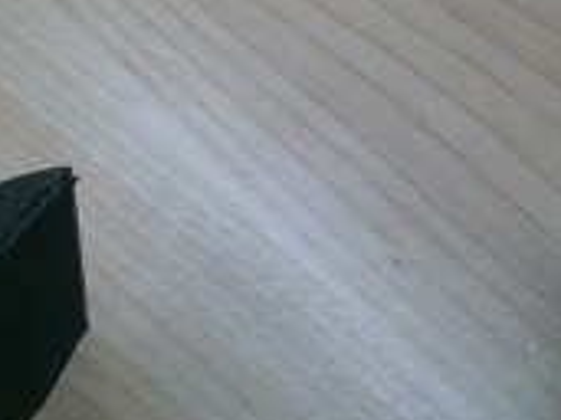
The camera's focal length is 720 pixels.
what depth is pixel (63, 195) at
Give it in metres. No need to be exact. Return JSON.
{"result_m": 0.09}
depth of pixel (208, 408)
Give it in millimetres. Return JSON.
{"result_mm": 112}
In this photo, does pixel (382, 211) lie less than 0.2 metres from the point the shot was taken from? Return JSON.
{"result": true}
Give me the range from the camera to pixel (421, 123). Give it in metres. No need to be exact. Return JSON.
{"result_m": 0.13}
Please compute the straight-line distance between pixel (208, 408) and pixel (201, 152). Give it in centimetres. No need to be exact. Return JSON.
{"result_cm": 4}
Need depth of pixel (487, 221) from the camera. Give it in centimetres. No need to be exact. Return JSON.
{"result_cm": 12}
